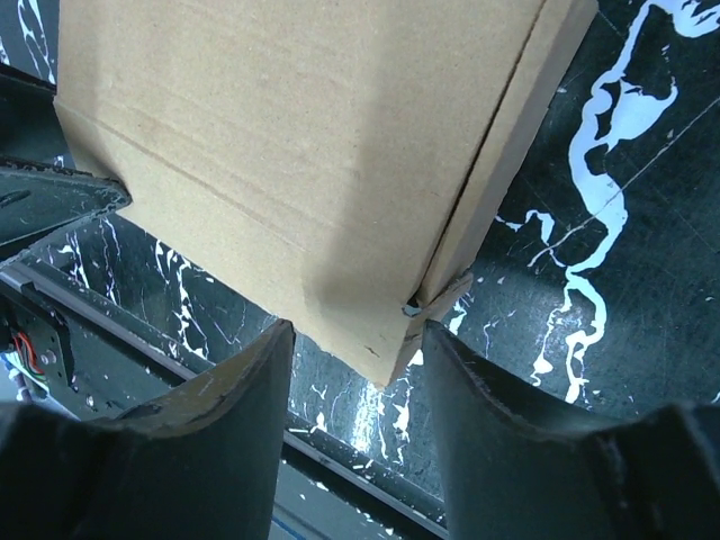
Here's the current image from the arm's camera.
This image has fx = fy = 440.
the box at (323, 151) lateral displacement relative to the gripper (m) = 0.010 to the left
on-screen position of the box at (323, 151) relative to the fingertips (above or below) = above
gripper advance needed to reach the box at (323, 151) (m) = 0.031
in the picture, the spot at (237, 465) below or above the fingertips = below
